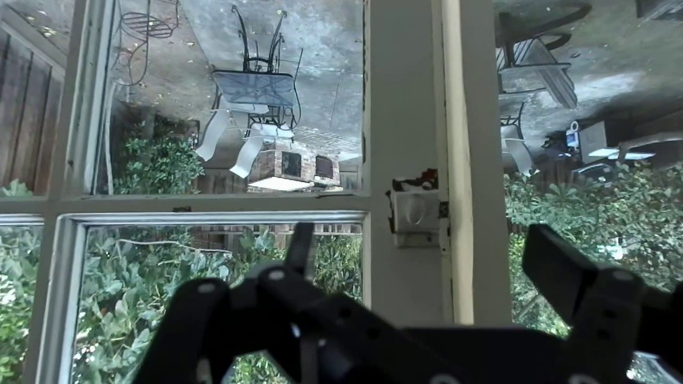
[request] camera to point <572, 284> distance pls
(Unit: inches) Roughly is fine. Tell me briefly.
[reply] Measured from the camera, point <572, 284> is 5 inches away.
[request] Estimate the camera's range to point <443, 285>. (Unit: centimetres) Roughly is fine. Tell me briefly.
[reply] From the lens, point <443, 285> is about 26 centimetres away.
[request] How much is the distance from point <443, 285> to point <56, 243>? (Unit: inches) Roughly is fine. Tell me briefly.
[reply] The direct distance between point <443, 285> and point <56, 243> works out to 11 inches.
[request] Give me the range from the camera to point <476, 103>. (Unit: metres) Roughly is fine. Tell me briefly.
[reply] Looking through the camera, point <476, 103> is about 0.38 metres away.
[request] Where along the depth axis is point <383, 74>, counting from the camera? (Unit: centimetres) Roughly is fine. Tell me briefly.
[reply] From where the picture was taken, point <383, 74> is about 29 centimetres away.
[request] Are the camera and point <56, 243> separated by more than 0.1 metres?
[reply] yes
